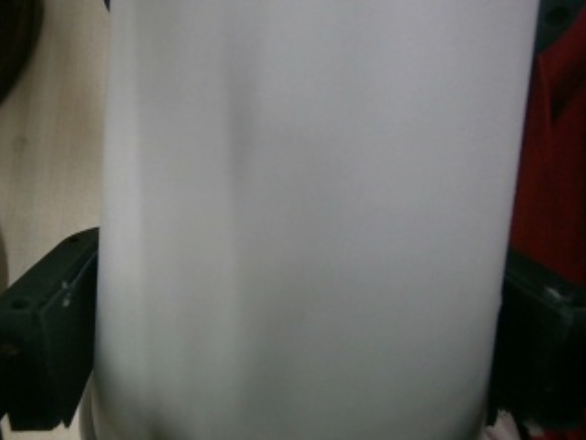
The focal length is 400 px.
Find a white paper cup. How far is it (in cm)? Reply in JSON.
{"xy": [306, 220], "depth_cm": 5.3}
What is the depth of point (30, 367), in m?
0.064
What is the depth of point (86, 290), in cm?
7.5
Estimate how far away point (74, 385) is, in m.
0.071
